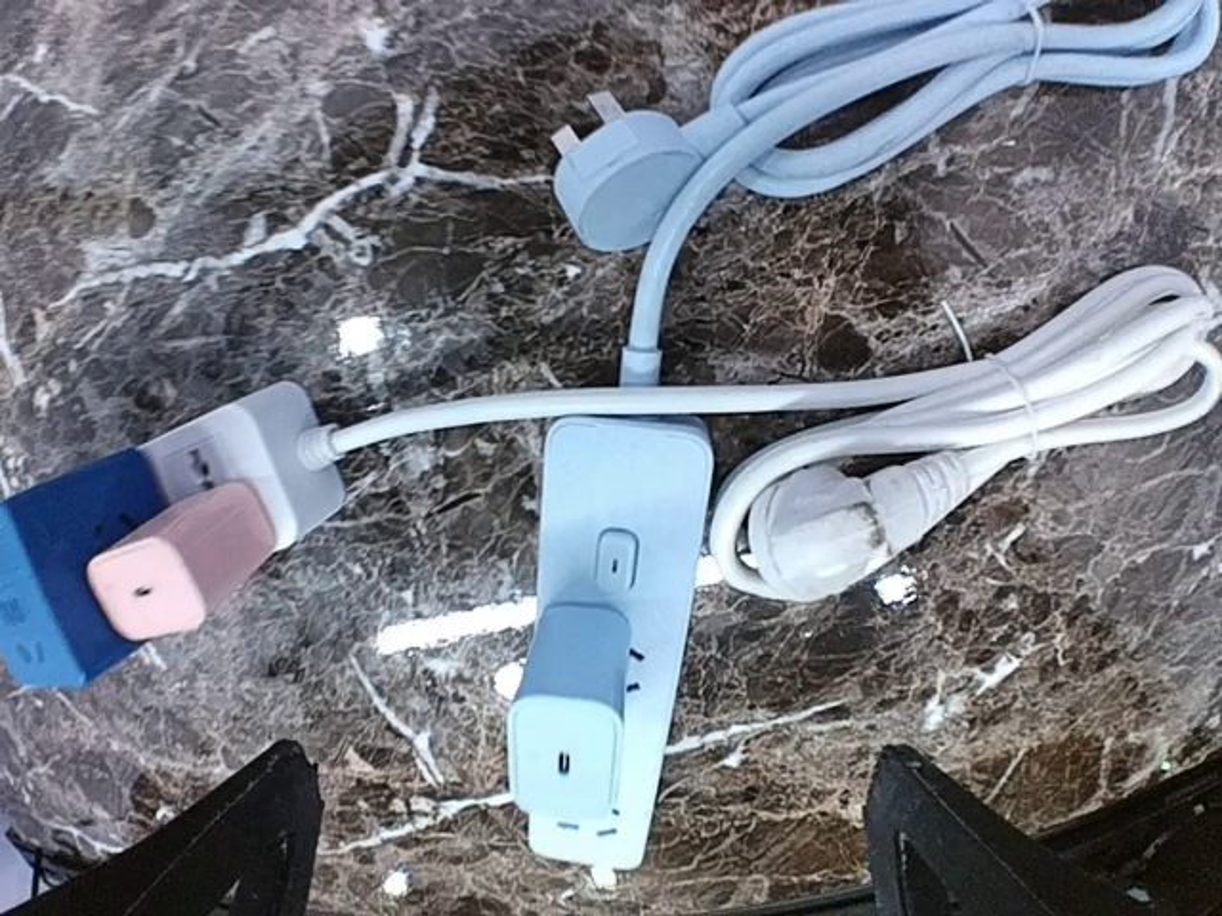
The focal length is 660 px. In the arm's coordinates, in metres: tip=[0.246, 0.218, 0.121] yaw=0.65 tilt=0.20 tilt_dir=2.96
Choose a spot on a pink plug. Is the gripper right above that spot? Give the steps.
Pink plug: pixel (188, 558)
Going straight down, the gripper lands at: (638, 563)
Gap right in the image ≈ -0.113 m
Gap up in the image ≈ 0.010 m
Image right, in the arm's axes = (cos(yaw), sin(yaw)) = (cos(0.65), sin(0.65)) = (0.796, 0.605)
Image up, in the arm's axes = (-sin(yaw), cos(yaw)) = (-0.605, 0.796)
Move = gap right * image right + gap up * image up = -0.113 * (0.796, 0.605) + 0.010 * (-0.605, 0.796) = (-0.096, -0.060) m
Goal = tip + move = (0.246, 0.218) + (-0.096, -0.060) = (0.150, 0.158) m
Length of the move = sqrt((-0.096)^2 + (-0.060)^2) = 0.113 m
Lined up (within 0.02 m)? 0.113 >= 0.02, so no
